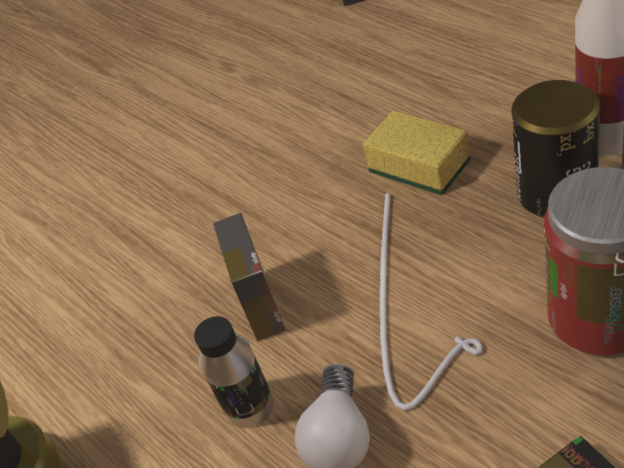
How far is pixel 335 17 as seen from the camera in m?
1.117

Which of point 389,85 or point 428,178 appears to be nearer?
point 428,178

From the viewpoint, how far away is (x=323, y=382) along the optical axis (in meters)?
0.679

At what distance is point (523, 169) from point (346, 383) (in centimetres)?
25.8

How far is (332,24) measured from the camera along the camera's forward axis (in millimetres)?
1105

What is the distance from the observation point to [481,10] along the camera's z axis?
41.50 inches

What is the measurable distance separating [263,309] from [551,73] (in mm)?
437

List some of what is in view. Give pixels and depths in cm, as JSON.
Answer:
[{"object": "box", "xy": [249, 277], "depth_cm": 71.3}]

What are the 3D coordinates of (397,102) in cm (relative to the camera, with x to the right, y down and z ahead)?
(9.7, -14.9, 96.4)

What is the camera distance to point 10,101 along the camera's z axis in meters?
1.150

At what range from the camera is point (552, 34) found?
0.988 metres

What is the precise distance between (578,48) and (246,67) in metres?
0.451

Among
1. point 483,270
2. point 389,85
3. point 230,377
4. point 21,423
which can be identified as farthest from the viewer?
point 389,85

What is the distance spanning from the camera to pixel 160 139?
39.95 inches

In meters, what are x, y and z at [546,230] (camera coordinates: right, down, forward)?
(0.174, -0.003, 0.631)

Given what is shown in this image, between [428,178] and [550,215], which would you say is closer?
[550,215]

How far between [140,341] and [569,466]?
1.314 ft

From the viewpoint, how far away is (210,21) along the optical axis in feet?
3.870
